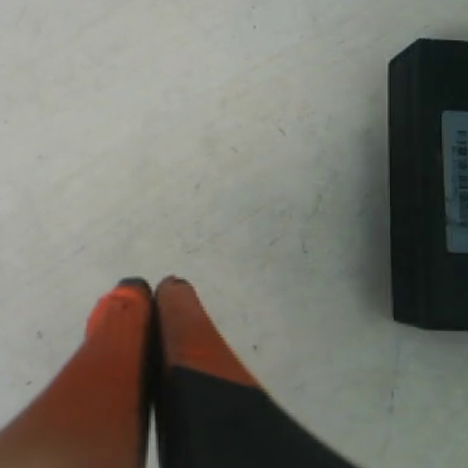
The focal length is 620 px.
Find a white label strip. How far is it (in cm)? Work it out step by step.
Pixel: (458, 122)
Endpoints: (457, 110), (463, 254)
Span in the image = √((463 - 457)² + (254 - 110)²) = 144 px
Real span ≈ 3.9 cm
Distance from the camera = focal length · real span / span in the image = 620 · 3.9 / 144 = 16.8 cm
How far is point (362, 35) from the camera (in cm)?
19.8
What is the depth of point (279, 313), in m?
0.183
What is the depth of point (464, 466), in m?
0.177
